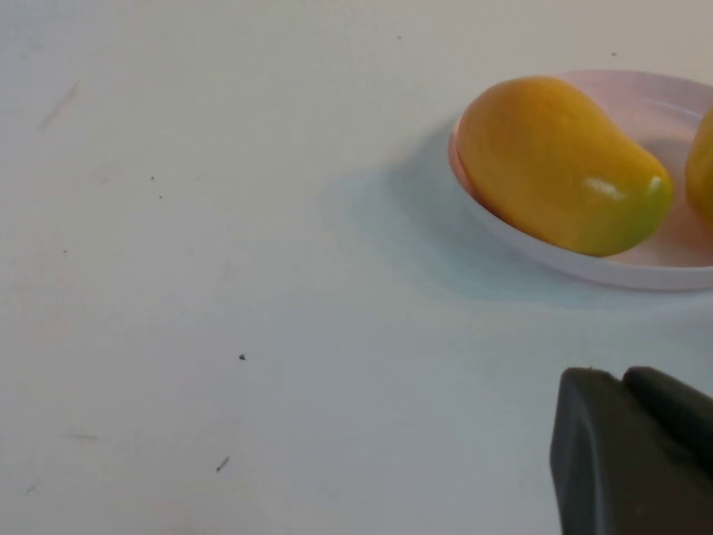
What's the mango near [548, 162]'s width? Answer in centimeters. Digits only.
6.1
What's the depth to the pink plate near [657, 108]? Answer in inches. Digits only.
15.9
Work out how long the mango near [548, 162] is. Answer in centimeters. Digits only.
10.2
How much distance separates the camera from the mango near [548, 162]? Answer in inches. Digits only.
11.2
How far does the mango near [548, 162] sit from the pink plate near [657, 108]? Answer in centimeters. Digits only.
16.3
